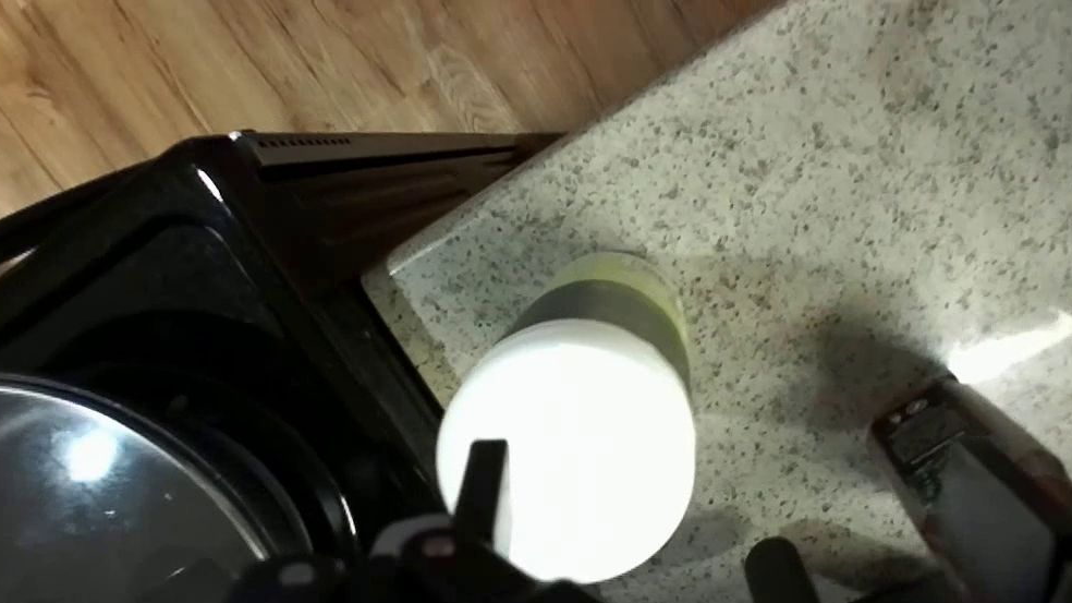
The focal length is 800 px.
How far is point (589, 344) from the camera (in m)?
0.252
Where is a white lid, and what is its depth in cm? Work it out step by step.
Location: (579, 446)
Endpoints: (482, 362), (669, 536)
Size in pixels = √((669 − 482)² + (536 − 362)²) = 255 px
Real size ≈ 8.3 cm
Depth = focal length × real size / size in pixels = 800 × 8.3 / 255 = 26.0 cm
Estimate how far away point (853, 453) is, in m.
0.464
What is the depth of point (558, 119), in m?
1.234
